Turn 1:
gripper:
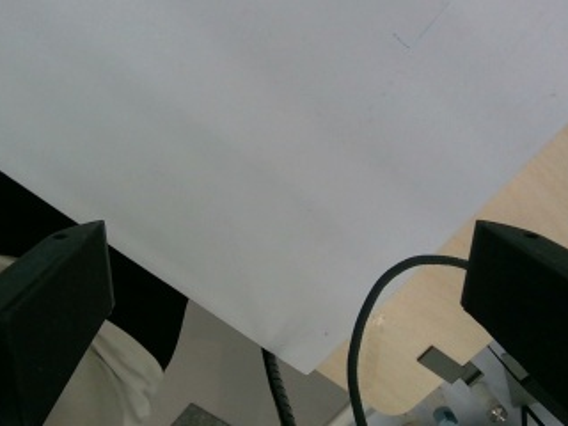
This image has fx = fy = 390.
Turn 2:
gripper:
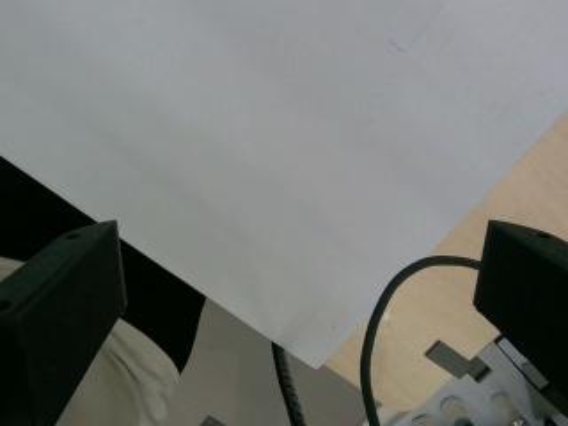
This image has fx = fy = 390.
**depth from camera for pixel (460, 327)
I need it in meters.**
0.392

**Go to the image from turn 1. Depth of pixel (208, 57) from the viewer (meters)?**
0.274

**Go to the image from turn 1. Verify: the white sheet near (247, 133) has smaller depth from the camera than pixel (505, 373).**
Yes.

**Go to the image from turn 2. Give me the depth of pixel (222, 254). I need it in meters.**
0.343

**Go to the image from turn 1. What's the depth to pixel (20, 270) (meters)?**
0.065

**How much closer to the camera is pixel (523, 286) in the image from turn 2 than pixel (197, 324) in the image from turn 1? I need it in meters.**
1.059

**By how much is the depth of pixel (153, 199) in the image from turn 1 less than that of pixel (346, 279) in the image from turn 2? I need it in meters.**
0.046

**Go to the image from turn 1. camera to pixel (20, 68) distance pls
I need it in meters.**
0.268

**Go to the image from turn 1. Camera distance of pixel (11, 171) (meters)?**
0.292

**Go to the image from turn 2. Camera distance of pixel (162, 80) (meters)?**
0.301

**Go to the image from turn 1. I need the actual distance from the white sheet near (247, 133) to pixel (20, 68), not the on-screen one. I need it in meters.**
0.176

